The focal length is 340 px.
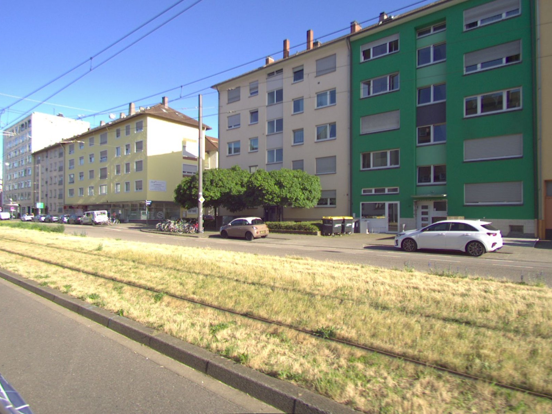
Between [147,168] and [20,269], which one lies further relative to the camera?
[147,168]

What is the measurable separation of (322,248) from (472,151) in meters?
13.2

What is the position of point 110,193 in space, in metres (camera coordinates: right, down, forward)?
(-26.60, -2.11, 54.66)

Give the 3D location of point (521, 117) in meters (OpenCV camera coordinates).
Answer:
(14.68, -5.18, 20.95)

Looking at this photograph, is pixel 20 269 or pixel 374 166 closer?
pixel 20 269

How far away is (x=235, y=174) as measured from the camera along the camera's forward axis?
32217 mm

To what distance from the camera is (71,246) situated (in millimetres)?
12759

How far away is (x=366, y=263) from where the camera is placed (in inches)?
415

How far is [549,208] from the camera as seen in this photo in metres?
20.2

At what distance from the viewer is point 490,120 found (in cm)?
2194

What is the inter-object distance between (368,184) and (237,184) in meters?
11.8

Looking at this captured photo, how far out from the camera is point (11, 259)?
30.5 feet

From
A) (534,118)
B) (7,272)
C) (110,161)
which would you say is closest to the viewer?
(7,272)

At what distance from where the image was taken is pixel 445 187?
23977 mm

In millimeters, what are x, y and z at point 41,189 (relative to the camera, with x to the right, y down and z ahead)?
(-52723, -3823, 76000)

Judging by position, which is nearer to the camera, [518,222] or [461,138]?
[518,222]

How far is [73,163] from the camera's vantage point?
6461cm

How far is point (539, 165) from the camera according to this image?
2040 centimetres

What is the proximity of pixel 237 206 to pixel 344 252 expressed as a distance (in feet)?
58.4

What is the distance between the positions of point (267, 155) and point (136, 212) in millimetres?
25257

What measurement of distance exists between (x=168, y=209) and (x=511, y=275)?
155 ft

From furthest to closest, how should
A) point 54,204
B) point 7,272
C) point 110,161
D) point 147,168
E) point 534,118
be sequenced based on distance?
point 54,204, point 110,161, point 147,168, point 534,118, point 7,272

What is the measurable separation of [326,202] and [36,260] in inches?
919
